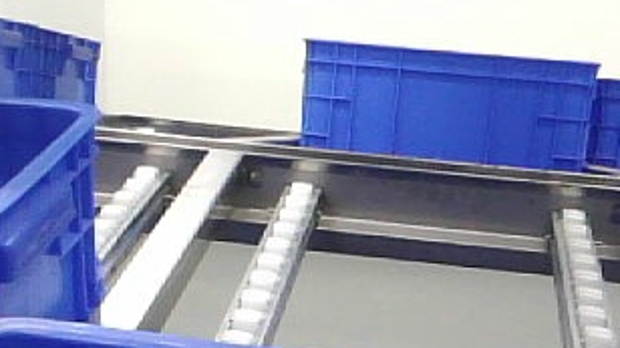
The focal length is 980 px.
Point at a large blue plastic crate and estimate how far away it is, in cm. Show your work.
Location: (371, 99)
Edges: (305, 94), (588, 118)
Size in the image = √((588 - 305)² + (118 - 94)²) = 284 px
True size ≈ 39.6 cm
Depth = focal length · true size / size in the image = 980 · 39.6 / 284 = 136.6 cm
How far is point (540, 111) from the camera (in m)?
1.374
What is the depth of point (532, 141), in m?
1.389
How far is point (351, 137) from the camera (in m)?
1.411
